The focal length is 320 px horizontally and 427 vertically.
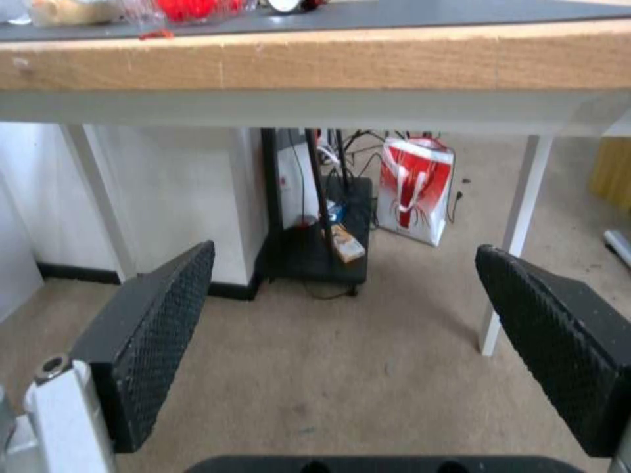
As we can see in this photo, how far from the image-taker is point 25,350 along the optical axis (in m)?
1.04

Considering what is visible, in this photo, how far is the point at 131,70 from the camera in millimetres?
202

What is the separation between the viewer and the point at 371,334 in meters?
1.01

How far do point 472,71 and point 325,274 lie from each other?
0.98 metres

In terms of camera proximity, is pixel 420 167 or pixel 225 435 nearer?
pixel 225 435

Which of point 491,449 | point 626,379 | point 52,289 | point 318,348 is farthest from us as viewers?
point 52,289

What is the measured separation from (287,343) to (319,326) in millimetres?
114

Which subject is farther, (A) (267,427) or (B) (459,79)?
(A) (267,427)

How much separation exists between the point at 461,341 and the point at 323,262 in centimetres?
49.5

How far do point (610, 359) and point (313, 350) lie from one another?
94.7 centimetres

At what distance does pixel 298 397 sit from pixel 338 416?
0.12 meters

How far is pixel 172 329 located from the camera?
87mm

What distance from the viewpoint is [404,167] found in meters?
1.29

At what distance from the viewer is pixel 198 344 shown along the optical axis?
40.12 inches

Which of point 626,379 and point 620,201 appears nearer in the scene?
point 626,379

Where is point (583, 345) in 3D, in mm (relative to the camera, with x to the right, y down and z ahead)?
(62, 19, 73)

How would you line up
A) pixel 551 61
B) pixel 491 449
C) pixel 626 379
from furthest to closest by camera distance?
pixel 491 449
pixel 551 61
pixel 626 379

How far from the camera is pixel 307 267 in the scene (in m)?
1.15

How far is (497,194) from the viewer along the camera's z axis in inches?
64.86

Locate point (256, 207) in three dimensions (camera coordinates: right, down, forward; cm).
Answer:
(-21.2, -8.5, 115.4)

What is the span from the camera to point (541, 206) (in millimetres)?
1541

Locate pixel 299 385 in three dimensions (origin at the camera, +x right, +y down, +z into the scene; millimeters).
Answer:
(-43, 309, 897)

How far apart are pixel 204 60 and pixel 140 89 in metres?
0.05
